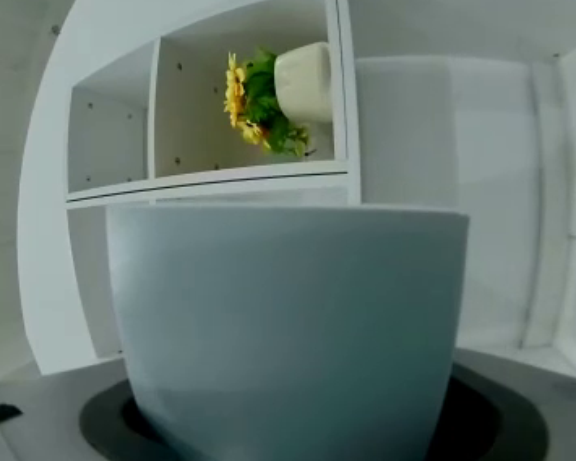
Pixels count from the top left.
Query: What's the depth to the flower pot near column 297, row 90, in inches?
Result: 12.0 inches
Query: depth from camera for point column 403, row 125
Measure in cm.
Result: 47.2 centimeters
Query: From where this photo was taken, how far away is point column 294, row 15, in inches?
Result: 12.6 inches
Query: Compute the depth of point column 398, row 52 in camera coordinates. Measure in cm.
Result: 42.7 centimeters
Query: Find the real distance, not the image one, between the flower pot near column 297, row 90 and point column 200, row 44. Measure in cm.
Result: 25.9 centimeters
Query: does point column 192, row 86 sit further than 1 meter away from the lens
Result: No
